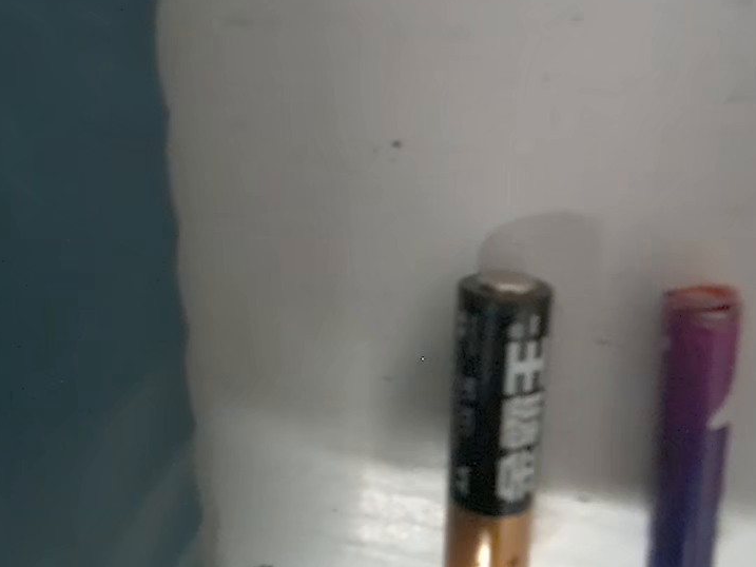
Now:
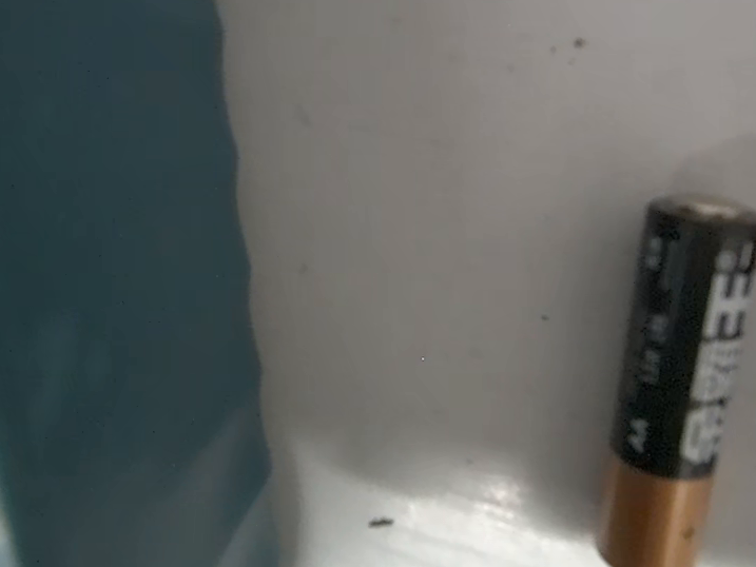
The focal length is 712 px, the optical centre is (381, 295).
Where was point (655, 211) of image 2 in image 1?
[463, 289]
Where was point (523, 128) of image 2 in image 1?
[356, 215]
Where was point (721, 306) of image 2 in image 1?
[517, 368]
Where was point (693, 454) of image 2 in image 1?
[508, 494]
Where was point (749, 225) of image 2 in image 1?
[536, 298]
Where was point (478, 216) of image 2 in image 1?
[324, 292]
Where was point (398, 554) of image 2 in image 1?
out of view
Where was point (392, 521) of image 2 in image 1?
out of view
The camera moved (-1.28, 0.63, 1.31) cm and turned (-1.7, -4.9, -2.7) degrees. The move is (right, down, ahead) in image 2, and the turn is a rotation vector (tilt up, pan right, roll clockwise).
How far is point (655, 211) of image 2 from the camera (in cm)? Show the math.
Match in image 1: (463, 289)
Lens distortion: small
With the camera's turn undone = (463, 289) rotated by (1.7, 4.9, 2.7) degrees = (526, 273)
Disparity in x = 526 − 655 = -129 px
Pixels from centre = 526 − 381 = 145 px
Depth = (focal length × move right − pixels from centre × move ahead) ÷ disparity = (712 × (-1.28) − 145 × 1.31) ÷ (-129) = (-911.36 − 189.95) ÷ (-129) = -1101.31 ÷ (-129) = 8.5 cm
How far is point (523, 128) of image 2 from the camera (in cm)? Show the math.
Match in image 1: (356, 215)
Lens distortion: small, but non-square pixels can throw off triangulation
Depth ≈ 9.4 cm
